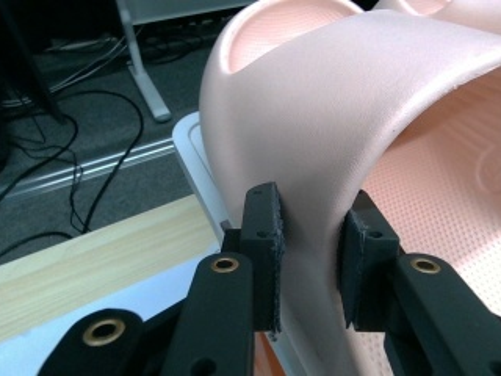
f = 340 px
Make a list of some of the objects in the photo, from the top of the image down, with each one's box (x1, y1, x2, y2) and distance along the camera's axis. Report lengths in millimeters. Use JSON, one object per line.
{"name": "white metal stand", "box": [116, 0, 172, 122], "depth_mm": 1538}
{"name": "black cable", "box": [142, 34, 205, 64], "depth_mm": 1863}
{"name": "black cable", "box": [11, 143, 85, 233], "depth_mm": 1272}

